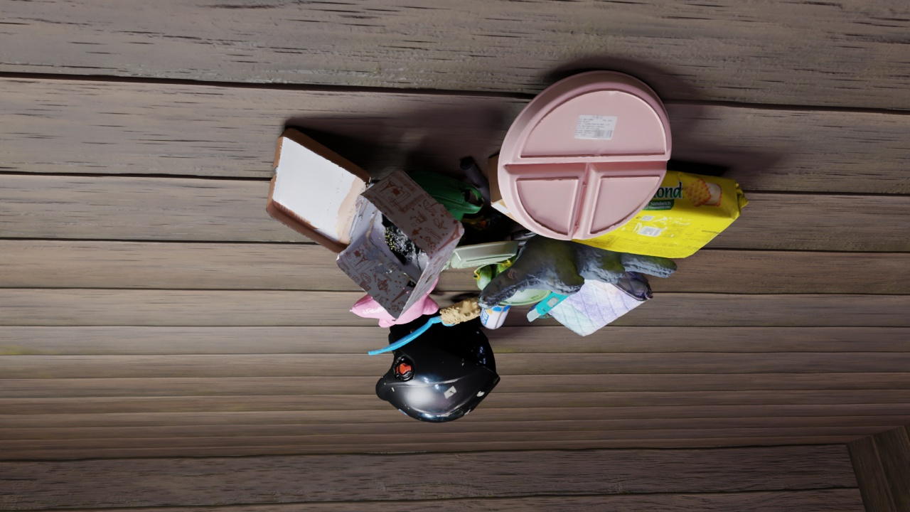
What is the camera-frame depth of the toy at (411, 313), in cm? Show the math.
Opposite edges: (351, 308), (435, 286)
Physical size across the line of sight ≈ 16.7 cm
Apparent size = √((435 − 351)² + (308 − 286)²) = 87 px
Focal length ≈ 650 px
Distance = focal length × physical size / apparent size = 650 × 16.7 / 87 = 124.8 cm
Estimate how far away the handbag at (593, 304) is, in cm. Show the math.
Opposite edges: (548, 313), (652, 291)
Physical size across the line of sight ≈ 20.1 cm
Apparent size = √((652 − 548)² + (313 − 291)²) = 106 px
Distance = focal length × physical size / apparent size = 650 × 20.1 / 106 = 123.3 cm
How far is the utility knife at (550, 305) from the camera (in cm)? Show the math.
Opposite edges: (528, 321), (562, 294)
Physical size across the line of sight ≈ 8.3 cm
Apparent size = √((562 − 528)² + (321 − 294)²) = 43 px
Distance = focal length × physical size / apparent size = 650 × 8.3 / 43 = 125.5 cm
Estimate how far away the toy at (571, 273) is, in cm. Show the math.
Opposite edges: (479, 294), (676, 264)
Physical size across the line of sight ≈ 31.7 cm
Apparent size = √((676 − 479)² + (294 − 264)²) = 199 px
Distance = focal length × physical size / apparent size = 650 × 31.7 / 199 = 103.5 cm
